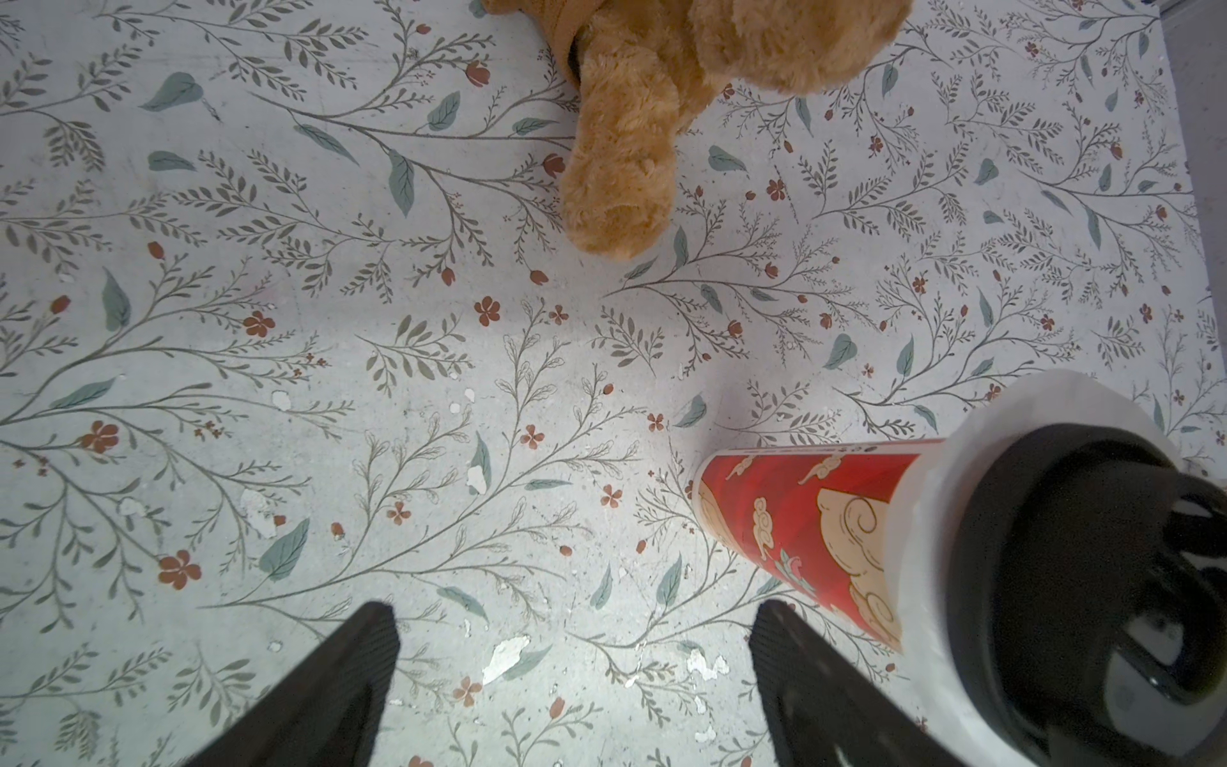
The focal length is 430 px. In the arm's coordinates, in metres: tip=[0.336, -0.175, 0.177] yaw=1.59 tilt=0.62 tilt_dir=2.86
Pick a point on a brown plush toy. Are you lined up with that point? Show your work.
Brown plush toy: pixel (654, 57)
Spot straight below the gripper: (525, 504)
Gap right in the picture ≈ 0.064 m
Gap up in the picture ≈ 0.237 m
Picture right, in the arm's axes = (cos(yaw), sin(yaw)) = (cos(1.59), sin(1.59)) = (-0.019, 1.000)
Picture up, in the arm's axes = (-sin(yaw), cos(yaw)) = (-1.000, -0.019)
Move = gap right × picture right + gap up × picture up = 0.064 × (-0.019, 1.000) + 0.237 × (-1.000, -0.019) = (-0.238, 0.059) m
Target = tip + move = (0.336, -0.175) + (-0.238, 0.059) = (0.098, -0.116) m
Length of the move = √((-0.238)² + 0.059²) = 0.245 m
Lined up (within 0.02 m)? 0.245 ≥ 0.02, so no
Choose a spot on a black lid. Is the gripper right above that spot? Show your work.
Black lid: pixel (1084, 520)
Spot straight below the gripper: (525, 504)
Gap right in the picture ≈ 0.118 m
Gap up in the picture ≈ 0.020 m, after correcting for the viewing angle (in raw pixels, the point is below the landing spot)
Picture right, in the arm's axes = (cos(yaw), sin(yaw)) = (cos(1.59), sin(1.59)) = (-0.019, 1.000)
Picture up, in the arm's axes = (-sin(yaw), cos(yaw)) = (-1.000, -0.019)
Move = gap right × picture right + gap up × picture up = 0.118 × (-0.019, 1.000) + 0.020 × (-1.000, -0.019) = (-0.022, 0.118) m
Target = tip + move = (0.336, -0.175) + (-0.022, 0.118) = (0.314, -0.057) m
Length of the move = √((-0.022)² + 0.118²) = 0.120 m
Lined up (within 0.02 m)? 0.120 ≥ 0.02, so no
